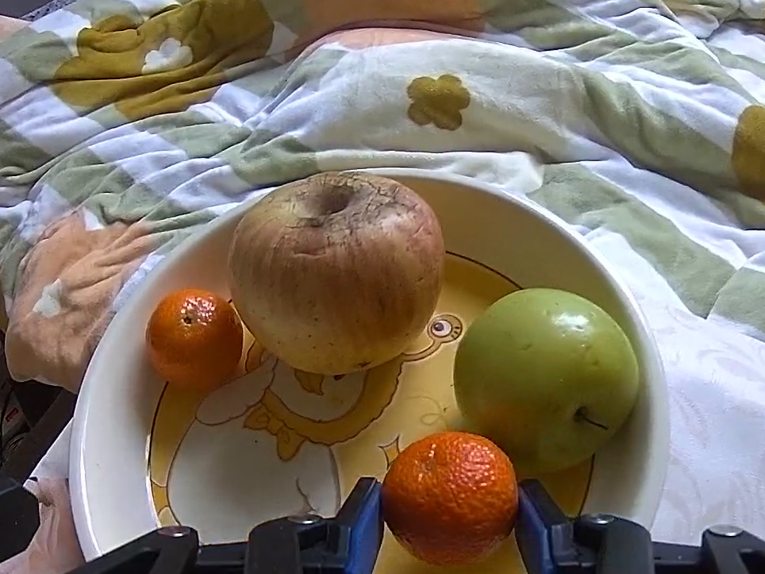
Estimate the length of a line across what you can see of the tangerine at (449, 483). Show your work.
Real size ≈ 3.1 cm
Endpoints: (449, 431), (449, 564)
Size in pixels = 564 − 431 = 133 px
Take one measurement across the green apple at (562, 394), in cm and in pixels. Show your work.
Real size ≈ 5.1 cm
Endpoints: (482, 313), (607, 439)
Size in pixels = √((607 − 482)² + (439 − 313)²) = 177 px
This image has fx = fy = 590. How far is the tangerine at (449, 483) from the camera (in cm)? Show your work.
Distance from the camera = focal length × real size ÷ size in pixels = 590 × 3.1 ÷ 133 = 13.8 cm
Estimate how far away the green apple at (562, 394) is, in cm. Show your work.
Distance from the camera = focal length × real size ÷ size in pixels = 590 × 5.1 ÷ 177 = 17.0 cm
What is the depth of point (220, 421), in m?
0.204
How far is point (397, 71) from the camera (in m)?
0.557
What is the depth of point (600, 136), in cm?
53.3
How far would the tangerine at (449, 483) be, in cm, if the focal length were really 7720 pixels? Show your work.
Distance from the camera = focal length × real size ÷ size in pixels = 7720 × 3.1 ÷ 133 = 179.9 cm
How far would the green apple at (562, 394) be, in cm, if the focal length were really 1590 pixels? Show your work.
Distance from the camera = focal length × real size ÷ size in pixels = 1590 × 5.1 ÷ 177 = 45.8 cm
